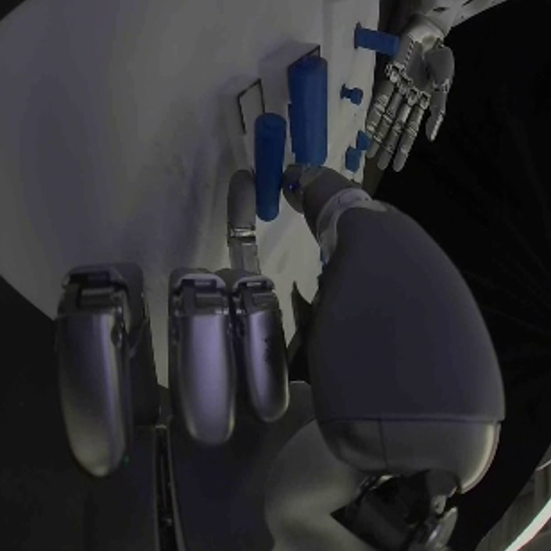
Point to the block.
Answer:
[306, 99]

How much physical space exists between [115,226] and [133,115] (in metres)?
0.040

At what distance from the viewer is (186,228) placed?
0.134 m

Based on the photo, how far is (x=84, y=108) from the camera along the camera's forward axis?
6.5 cm

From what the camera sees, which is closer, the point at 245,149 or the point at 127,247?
the point at 127,247

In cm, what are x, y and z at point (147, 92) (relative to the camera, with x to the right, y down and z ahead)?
(-5.5, -6.0, 8.2)

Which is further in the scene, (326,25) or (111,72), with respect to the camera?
(326,25)

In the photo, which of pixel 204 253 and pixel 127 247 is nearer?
pixel 127 247

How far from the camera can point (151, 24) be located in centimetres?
6.9

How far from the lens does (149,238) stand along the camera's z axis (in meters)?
0.115

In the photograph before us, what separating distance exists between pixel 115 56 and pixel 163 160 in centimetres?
4.5

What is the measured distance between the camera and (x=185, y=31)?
8.1 cm

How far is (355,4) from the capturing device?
185mm

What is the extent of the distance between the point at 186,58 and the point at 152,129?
3.1cm

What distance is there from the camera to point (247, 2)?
9.7 cm

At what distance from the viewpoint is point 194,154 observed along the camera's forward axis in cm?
11.7

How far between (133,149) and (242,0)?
0.085m

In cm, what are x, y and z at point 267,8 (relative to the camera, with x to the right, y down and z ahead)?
(-0.7, -12.7, 10.8)
